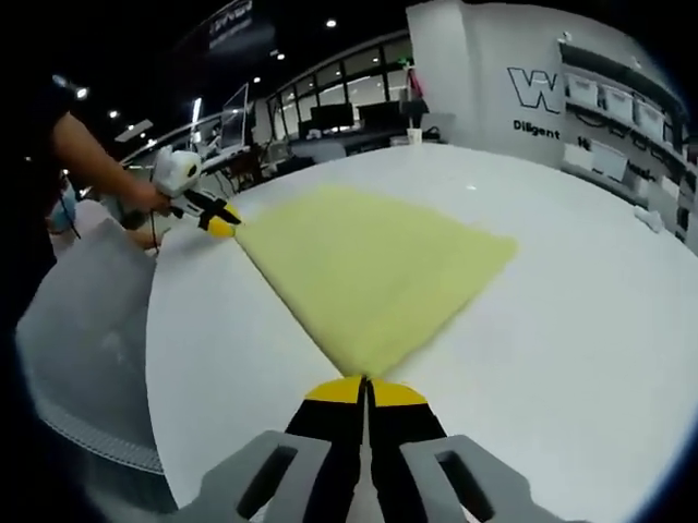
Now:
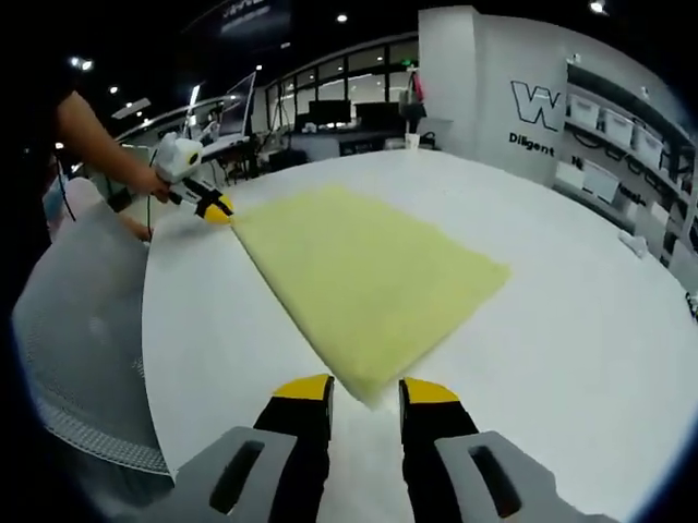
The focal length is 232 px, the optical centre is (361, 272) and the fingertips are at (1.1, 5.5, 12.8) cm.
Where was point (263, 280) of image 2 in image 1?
[266, 283]
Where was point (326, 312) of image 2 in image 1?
[327, 306]
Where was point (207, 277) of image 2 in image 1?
[211, 285]
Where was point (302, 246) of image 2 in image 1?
[302, 246]
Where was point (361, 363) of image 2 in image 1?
[362, 353]
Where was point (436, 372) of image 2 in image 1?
[443, 357]
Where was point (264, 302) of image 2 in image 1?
[264, 304]
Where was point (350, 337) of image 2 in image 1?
[351, 327]
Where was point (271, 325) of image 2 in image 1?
[272, 325]
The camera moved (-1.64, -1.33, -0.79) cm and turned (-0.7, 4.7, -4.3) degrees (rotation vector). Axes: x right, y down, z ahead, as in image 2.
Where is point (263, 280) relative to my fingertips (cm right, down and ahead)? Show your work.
In image 1: (266, 283)
Lens distortion: small
Corrected for the turn = (266, 283) rotated by (0.7, -4.7, 4.3) degrees = (243, 272)
Disparity in x = 243 - 263 = -20 px
Pixels from centre = 243 - 361 = -118 px
Depth = (focal length × move right - pixels from centre × move ahead) / disparity = (232 × (-1.64) - (-118) × (-0.79)) / (-20) = (-380.48 - 93.22) / (-20) = -473.7 / (-20) = 23.7 cm
Right of the camera ≈ -10.7 cm
Down from the camera ≈ 0.9 cm
Offset = (right, down, depth) - fingertips = (-10.7, 0.9, 23.7) - (1.1, 5.5, 12.8) = (-11.8, -4.6, 10.9) cm
If I closed now, would that point be between the fingertips? no
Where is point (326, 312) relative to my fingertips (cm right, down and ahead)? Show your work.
In image 1: (327, 306)
Lens distortion: small
Corrected for the turn = (327, 306) rotated by (0.7, -4.7, 4.3) degrees = (305, 300)
Disparity in x = 305 - 326 = -21 px
Pixels from centre = 305 - 361 = -56 px
Depth = (focal length × move right - pixels from centre × move ahead) / disparity = (232 × (-1.64) - (-56) × (-0.79)) / (-21) = (-380.48 - 44.24) / (-21) = -424.72 / (-21) = 20.2 cm
Right of the camera = (x - centre x) × depth / focal length = (326 - 361) × 20.2 / 232 = -3.0 cm
Down from the camera = (y - centre y) × depth / focal length = (312 - 272) × 20.2 / 232 = 3.5 cm
Offset = (right, down, depth) - fingertips = (-3.0, 3.5, 20.2) - (1.1, 5.5, 12.8) = (-4.1, -2.0, 7.4) cm
If I closed now, would that point be between the fingertips? no
